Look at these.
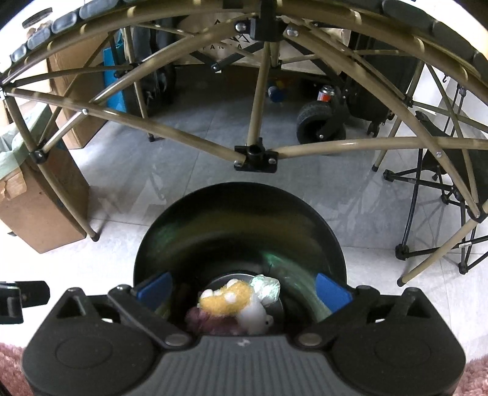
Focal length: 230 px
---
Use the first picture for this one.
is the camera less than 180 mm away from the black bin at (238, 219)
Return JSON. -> {"result": false}
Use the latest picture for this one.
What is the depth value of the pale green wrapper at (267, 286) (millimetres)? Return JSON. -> {"result_mm": 417}
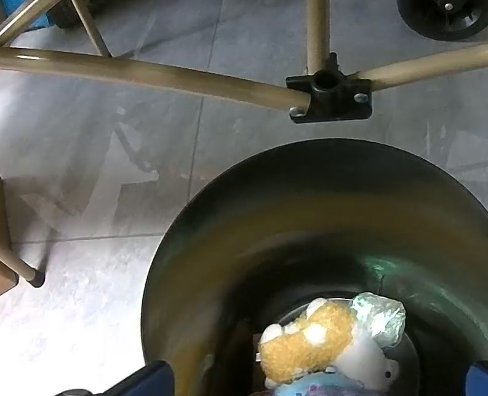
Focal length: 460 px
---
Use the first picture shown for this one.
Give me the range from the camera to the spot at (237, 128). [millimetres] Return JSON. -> {"result_mm": 796}
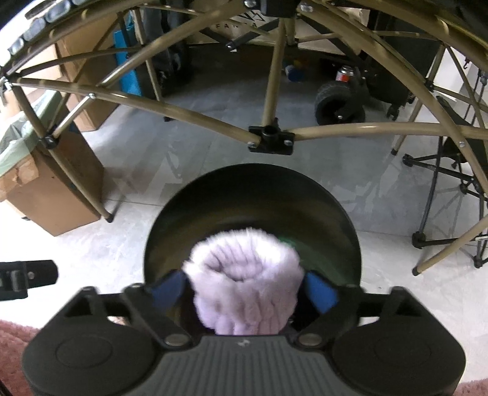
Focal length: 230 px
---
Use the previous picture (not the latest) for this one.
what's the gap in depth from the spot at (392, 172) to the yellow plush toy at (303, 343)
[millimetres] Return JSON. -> {"result_mm": 114}
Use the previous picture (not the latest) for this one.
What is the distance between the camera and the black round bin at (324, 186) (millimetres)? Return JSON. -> {"result_mm": 325}
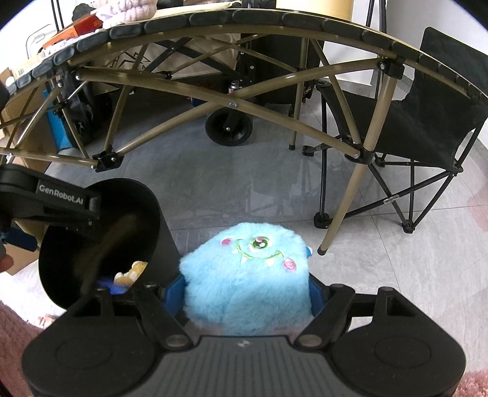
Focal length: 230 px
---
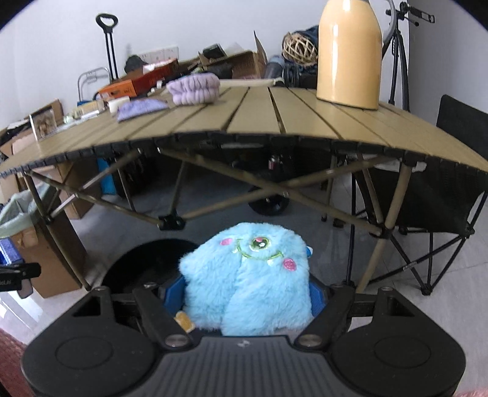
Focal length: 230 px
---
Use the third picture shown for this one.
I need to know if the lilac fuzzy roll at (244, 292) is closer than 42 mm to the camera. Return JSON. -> {"result": false}
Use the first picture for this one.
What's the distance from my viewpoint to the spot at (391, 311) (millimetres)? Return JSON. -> {"result_mm": 64}
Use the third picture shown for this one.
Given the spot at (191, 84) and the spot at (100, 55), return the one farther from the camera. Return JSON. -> {"result": "spot at (191, 84)"}
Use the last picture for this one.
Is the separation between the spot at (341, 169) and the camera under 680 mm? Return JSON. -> {"result": true}
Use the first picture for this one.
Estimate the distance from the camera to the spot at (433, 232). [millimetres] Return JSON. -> {"result_mm": 568}
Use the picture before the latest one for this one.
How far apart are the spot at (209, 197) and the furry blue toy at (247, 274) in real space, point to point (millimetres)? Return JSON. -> {"result_mm": 562}
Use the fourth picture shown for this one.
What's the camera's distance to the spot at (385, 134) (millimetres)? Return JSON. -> {"result_mm": 414}
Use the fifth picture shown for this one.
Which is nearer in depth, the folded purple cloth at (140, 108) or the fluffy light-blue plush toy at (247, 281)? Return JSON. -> {"result": "fluffy light-blue plush toy"}
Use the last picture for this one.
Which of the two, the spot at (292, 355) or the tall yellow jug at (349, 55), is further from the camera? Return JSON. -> {"result": "tall yellow jug at (349, 55)"}
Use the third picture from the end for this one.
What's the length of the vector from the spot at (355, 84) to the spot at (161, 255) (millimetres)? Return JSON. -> {"result_mm": 671}
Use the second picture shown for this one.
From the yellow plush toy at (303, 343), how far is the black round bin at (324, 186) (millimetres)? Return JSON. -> {"result_mm": 164}
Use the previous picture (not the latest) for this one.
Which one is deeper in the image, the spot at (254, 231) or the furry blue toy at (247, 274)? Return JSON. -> {"result": "spot at (254, 231)"}
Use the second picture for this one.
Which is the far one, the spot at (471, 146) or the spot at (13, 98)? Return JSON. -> {"result": "spot at (13, 98)"}
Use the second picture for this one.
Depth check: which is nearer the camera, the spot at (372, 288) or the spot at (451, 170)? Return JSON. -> {"result": "spot at (372, 288)"}
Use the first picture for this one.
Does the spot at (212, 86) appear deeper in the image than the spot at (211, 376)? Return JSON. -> {"result": true}
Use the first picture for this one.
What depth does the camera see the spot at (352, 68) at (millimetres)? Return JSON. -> {"result_mm": 132}
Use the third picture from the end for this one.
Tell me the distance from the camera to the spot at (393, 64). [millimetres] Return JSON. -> {"result_mm": 111}
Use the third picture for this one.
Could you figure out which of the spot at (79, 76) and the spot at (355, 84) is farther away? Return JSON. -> {"result": "spot at (355, 84)"}
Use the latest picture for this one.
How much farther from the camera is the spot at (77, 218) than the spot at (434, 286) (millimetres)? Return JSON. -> {"result_mm": 414}
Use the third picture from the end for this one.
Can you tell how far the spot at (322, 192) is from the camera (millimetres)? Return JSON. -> {"result_mm": 242}
